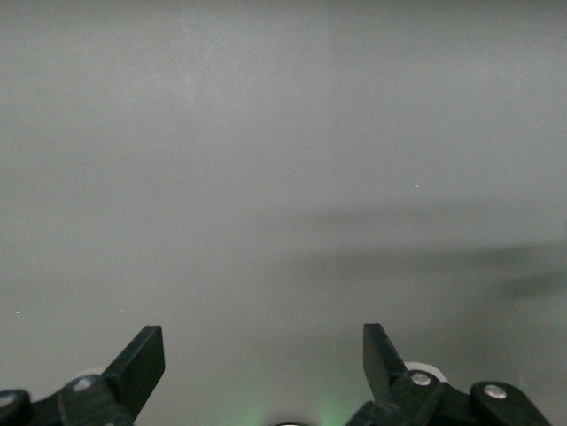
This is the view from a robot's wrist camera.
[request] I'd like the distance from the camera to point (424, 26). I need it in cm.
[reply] It's roughly 49.9cm from the lens.
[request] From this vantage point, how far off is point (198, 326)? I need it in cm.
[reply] Roughly 61.7cm.
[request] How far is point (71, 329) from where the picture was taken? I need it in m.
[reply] I'd say 0.618m.
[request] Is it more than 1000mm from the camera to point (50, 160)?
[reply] no
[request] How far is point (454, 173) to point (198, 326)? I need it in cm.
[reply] The distance is about 51.0cm.
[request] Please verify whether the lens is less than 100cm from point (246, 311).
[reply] yes
